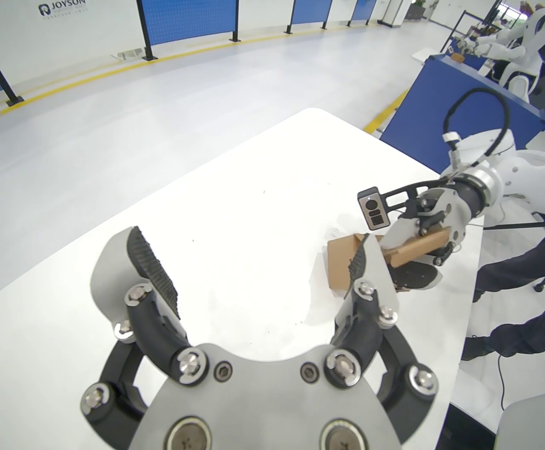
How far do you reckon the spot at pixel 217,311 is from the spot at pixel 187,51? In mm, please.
3245 millimetres.
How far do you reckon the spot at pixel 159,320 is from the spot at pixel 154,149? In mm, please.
1644 millimetres.
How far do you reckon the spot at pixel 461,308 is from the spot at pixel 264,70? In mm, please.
2861 millimetres.
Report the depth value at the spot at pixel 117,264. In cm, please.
7.4 centimetres.
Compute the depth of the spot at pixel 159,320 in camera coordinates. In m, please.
0.068 metres.
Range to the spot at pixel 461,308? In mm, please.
350 millimetres.
